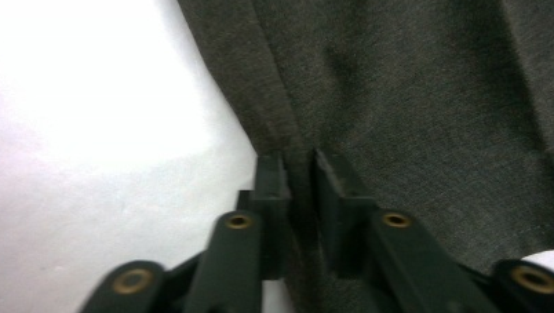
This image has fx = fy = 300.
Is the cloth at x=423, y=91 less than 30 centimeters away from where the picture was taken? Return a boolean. true
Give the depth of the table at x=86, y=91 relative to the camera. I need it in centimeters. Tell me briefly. The camera is separated from the table at x=86, y=91 by 11.2 centimeters.
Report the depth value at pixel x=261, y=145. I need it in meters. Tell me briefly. Seen from the camera, pixel x=261, y=145 lies at a depth of 0.108 meters.
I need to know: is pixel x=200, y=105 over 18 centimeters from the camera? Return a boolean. false
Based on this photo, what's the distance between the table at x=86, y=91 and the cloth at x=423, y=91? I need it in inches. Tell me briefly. The estimated distance from the cloth at x=423, y=91 to the table at x=86, y=91 is 5.6 inches.
